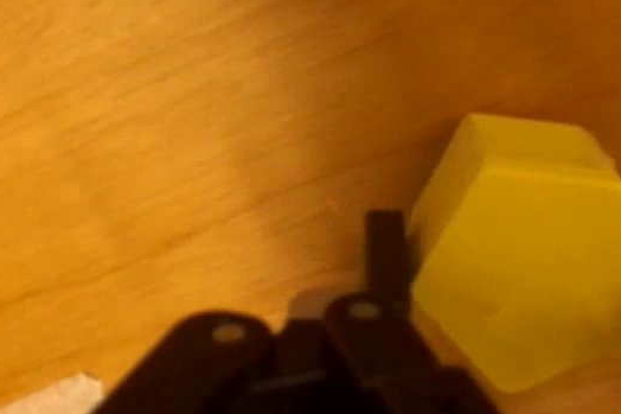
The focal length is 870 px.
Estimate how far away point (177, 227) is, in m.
0.20
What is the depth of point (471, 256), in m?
0.14
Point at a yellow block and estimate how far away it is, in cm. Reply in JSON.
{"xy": [524, 228], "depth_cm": 14.2}
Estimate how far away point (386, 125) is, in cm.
18.1
